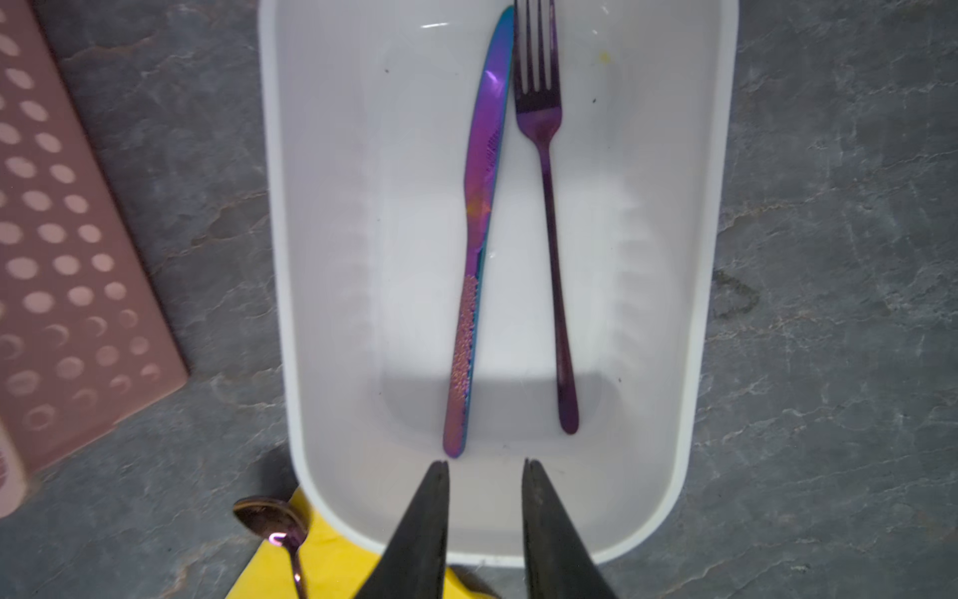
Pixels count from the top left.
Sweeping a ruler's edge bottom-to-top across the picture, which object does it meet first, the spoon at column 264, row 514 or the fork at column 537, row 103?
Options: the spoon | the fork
the spoon
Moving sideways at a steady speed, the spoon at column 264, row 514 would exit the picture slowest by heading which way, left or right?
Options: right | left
right
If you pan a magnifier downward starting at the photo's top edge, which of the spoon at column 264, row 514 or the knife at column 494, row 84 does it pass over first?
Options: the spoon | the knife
the knife
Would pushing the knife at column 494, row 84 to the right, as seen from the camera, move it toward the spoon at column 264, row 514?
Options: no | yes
no
